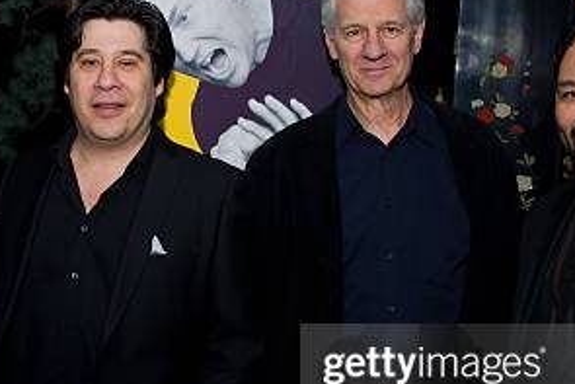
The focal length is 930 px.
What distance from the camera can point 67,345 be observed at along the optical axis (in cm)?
212

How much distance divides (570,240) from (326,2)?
918 millimetres

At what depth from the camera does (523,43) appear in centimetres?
454

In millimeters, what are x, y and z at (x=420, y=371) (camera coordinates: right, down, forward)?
(330, 450, 2347)

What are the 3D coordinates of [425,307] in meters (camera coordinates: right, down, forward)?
(0.34, 0.29, 2.36)

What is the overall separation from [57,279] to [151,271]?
0.23 meters

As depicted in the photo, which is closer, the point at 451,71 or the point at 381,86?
the point at 381,86

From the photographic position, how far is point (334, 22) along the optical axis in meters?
2.54

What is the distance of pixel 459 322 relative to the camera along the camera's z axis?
2374 millimetres

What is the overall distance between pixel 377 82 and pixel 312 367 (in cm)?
74

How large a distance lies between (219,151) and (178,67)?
13.4 inches

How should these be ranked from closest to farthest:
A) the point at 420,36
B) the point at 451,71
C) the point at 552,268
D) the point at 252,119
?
the point at 552,268 → the point at 420,36 → the point at 252,119 → the point at 451,71

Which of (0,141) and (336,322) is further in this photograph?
(0,141)

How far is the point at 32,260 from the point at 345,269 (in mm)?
784

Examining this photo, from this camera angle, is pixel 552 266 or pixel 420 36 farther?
pixel 420 36

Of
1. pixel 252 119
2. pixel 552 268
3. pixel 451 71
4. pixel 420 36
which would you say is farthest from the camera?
pixel 451 71

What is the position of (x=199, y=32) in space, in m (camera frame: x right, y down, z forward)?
(-0.32, -0.58, 3.38)

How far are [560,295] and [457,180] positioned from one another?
0.45m

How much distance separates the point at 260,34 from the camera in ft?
11.5

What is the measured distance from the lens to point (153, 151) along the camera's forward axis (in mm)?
2272

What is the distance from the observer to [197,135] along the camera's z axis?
3412mm

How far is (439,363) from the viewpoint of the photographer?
237cm

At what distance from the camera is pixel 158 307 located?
2.15m
